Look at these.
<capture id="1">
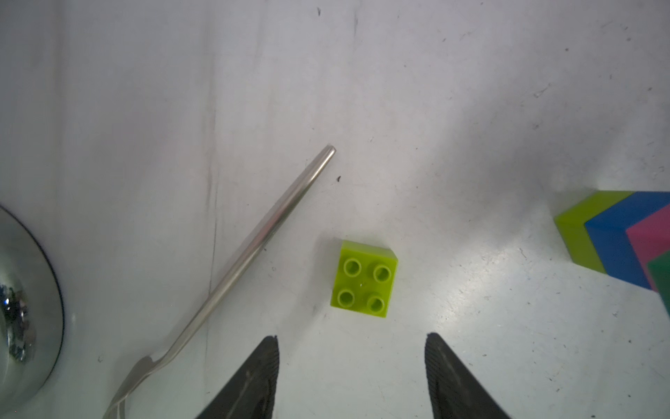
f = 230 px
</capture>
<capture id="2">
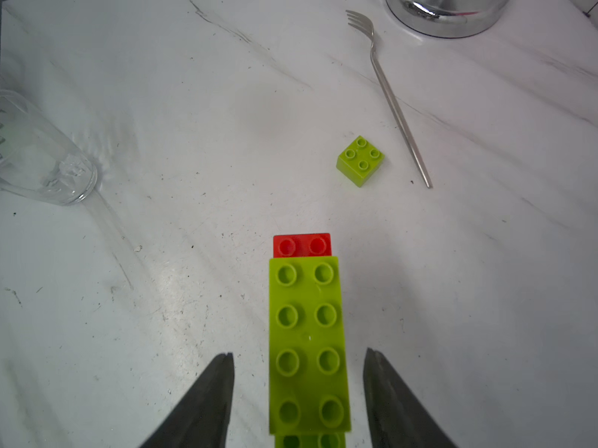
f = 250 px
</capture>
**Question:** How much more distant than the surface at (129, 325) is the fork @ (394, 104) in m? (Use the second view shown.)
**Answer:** Around 0.055 m

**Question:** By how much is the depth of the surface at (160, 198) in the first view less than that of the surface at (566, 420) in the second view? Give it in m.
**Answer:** 0.052 m

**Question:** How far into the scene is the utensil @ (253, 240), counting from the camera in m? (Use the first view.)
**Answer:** Around 0.139 m

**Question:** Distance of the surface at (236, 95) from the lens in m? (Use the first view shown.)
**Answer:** Around 0.131 m

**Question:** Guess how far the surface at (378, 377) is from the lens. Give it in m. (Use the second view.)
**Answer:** Around 0.082 m

